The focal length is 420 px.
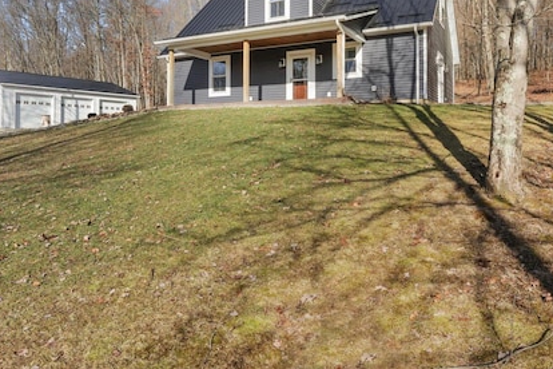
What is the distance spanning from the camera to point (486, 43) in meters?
29.0

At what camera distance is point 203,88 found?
1958 cm

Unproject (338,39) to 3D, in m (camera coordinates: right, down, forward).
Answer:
(2.08, -4.82, 13.36)

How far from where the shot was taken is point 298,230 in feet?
16.8

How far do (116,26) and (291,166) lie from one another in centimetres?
3603

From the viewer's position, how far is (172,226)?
5.63 metres

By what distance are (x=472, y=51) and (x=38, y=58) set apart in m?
45.4

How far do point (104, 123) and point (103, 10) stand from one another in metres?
27.3

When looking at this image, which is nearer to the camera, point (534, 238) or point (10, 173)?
point (534, 238)

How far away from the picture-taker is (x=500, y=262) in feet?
13.3

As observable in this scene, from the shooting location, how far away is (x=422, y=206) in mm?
5447

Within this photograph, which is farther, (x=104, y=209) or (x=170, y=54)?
(x=170, y=54)

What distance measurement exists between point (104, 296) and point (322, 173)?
3916 millimetres

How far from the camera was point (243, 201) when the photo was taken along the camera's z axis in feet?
20.3

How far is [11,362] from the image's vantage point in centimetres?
346

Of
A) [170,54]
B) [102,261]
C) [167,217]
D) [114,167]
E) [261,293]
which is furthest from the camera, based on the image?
[170,54]

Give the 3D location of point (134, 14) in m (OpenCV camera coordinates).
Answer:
(-12.22, -14.79, 35.78)

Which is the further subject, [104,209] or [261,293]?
[104,209]

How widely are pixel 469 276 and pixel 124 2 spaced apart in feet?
128

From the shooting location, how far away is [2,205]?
24.2ft

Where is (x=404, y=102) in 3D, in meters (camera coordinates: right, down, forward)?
(4.82, -3.11, 15.19)

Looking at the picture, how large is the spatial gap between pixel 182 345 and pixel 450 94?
2125 centimetres

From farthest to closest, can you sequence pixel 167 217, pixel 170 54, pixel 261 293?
pixel 170 54
pixel 167 217
pixel 261 293
